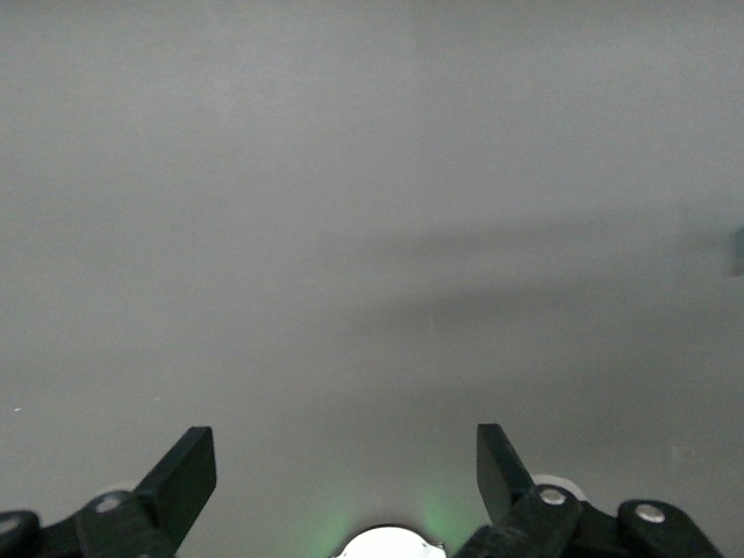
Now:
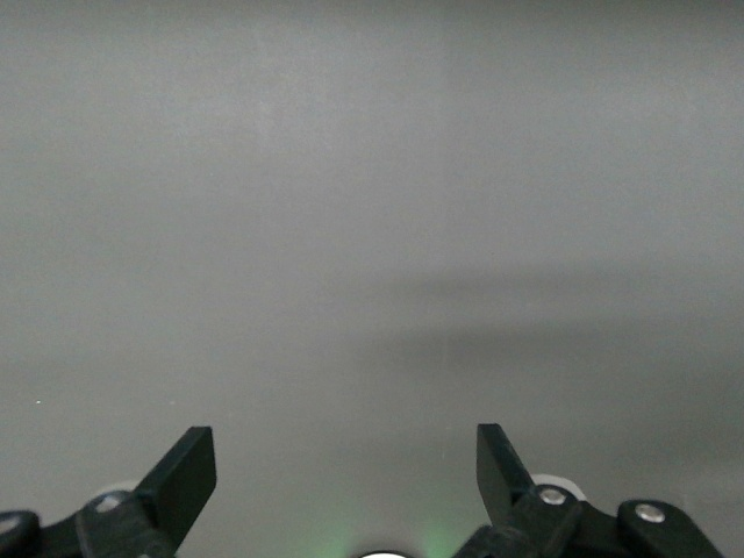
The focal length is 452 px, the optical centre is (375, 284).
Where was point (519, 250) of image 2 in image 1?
[500, 218]
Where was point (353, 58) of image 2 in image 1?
[313, 25]
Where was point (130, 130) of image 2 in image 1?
[79, 119]
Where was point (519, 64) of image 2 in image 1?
[489, 21]
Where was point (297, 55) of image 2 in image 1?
[251, 24]
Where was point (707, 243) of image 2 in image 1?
[689, 198]
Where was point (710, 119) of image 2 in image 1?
[690, 68]
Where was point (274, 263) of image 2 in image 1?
[249, 249]
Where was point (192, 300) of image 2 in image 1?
[166, 294]
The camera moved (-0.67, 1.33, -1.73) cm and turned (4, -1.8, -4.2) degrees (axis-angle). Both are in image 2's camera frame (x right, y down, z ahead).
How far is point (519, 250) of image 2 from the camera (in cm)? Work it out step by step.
Same point in image 1: (500, 218)
Lens distortion: small
Without the rotation = (500, 218) rotated by (-4, 1.8, 4.2) degrees = (518, 259)
Disparity in y = 259 - 250 = 9 px, too small to triangulate
Estimated depth ≈ 57.4 cm
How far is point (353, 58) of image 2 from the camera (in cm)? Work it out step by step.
Same point in image 1: (313, 25)
Lens distortion: small
Without the rotation = (313, 25) rotated by (-4, 1.8, 4.2) degrees = (347, 63)
Disparity in x = 347 - 353 = -6 px, too small to triangulate
Estimated depth ≈ 52.0 cm
